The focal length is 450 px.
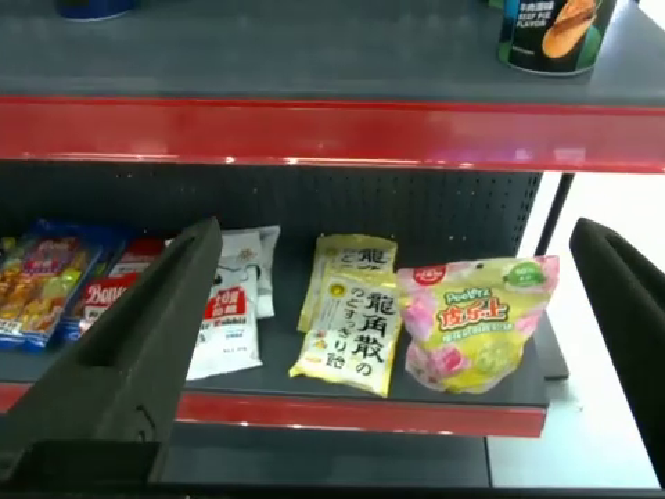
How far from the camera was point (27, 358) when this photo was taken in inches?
25.99

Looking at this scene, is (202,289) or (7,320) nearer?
(202,289)

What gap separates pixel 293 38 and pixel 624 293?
32.8 centimetres

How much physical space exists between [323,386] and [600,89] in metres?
0.466

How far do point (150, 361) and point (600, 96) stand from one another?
291 millimetres

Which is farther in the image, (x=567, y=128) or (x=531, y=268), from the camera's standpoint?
(x=531, y=268)

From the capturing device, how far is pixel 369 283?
688 millimetres

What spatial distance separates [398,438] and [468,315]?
0.530m

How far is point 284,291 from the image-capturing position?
719 millimetres

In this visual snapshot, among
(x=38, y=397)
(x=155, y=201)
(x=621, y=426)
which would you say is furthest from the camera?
(x=621, y=426)

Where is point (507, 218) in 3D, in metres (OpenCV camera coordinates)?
(0.288, -0.050, 0.727)

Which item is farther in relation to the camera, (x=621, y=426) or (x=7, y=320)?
(x=621, y=426)

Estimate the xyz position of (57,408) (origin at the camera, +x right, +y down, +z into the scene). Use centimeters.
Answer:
(-4.1, 2.4, 7.0)

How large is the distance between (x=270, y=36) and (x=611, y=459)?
1.207 metres

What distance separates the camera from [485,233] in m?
0.754

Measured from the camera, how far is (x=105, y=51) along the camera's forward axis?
0.349 meters

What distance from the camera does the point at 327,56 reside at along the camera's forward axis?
0.326 m

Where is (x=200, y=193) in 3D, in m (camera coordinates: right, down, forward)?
(-0.214, -0.091, 0.757)

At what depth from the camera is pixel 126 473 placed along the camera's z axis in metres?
0.062

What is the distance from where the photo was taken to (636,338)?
3.61 inches

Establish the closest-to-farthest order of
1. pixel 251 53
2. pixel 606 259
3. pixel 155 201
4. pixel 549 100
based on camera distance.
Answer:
1. pixel 606 259
2. pixel 549 100
3. pixel 251 53
4. pixel 155 201

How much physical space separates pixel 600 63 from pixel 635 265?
26.5 centimetres

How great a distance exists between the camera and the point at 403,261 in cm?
75.3
